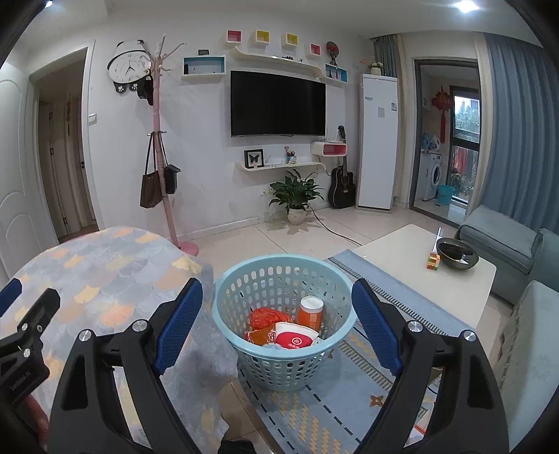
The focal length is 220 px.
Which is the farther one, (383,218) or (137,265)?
(383,218)

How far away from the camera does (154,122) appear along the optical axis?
1236 millimetres

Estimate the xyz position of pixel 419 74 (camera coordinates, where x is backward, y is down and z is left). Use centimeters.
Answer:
(-191.7, -211.3, -194.5)

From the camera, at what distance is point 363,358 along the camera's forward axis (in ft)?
1.522

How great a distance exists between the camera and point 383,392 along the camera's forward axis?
14.08 inches

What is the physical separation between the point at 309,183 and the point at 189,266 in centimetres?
188.3

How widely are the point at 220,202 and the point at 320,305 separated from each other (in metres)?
1.698

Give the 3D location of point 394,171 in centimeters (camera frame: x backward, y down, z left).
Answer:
(-230.8, -67.7, -141.4)

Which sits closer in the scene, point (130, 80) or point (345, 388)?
point (345, 388)

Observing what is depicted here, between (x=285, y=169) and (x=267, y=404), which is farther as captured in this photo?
(x=285, y=169)

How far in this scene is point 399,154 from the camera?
2.338 m

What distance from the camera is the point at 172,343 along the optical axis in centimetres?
7.1

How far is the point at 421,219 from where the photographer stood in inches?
92.04

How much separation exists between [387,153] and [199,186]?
213.0 centimetres

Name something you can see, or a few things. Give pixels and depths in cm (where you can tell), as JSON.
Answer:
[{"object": "rug", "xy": [335, 411]}, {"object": "basket", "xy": [280, 352], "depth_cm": 25.8}, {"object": "sofa", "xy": [531, 335]}, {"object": "bottle", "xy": [311, 312], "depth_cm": 43.3}, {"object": "coffee table", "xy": [411, 265], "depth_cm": 82.9}]

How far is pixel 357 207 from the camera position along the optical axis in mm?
2653

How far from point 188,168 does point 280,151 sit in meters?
0.917

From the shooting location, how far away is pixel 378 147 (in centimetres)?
225.7
